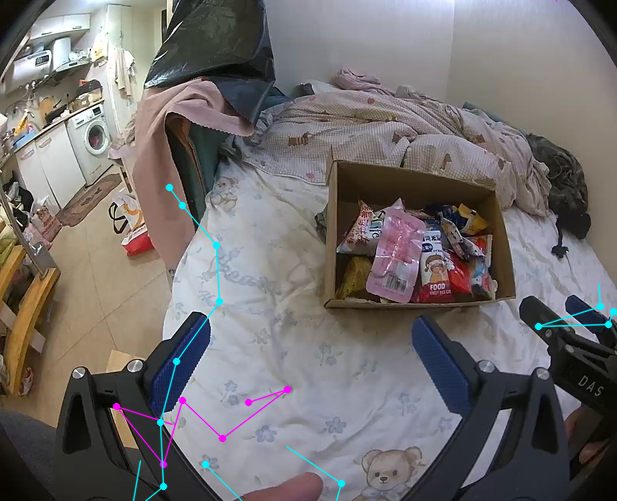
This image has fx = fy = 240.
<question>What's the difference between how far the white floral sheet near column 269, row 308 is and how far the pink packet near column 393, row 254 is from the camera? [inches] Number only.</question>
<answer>2.0</answer>
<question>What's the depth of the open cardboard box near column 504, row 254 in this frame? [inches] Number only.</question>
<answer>10.9</answer>
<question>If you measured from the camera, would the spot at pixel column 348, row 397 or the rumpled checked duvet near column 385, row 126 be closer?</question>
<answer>spot at pixel column 348, row 397</answer>
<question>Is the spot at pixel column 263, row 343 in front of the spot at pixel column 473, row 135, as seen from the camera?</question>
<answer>yep</answer>
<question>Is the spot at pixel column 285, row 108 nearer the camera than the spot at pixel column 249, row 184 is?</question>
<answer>nope</answer>
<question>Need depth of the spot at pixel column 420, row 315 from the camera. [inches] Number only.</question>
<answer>12.4</answer>
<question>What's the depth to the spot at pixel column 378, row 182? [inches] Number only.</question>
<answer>13.2</answer>
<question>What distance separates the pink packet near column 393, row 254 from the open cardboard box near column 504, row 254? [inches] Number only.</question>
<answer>8.0</answer>
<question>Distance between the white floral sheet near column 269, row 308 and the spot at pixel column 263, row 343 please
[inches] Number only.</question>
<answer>2.1</answer>
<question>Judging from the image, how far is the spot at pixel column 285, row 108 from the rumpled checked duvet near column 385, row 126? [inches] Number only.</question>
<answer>14.5</answer>
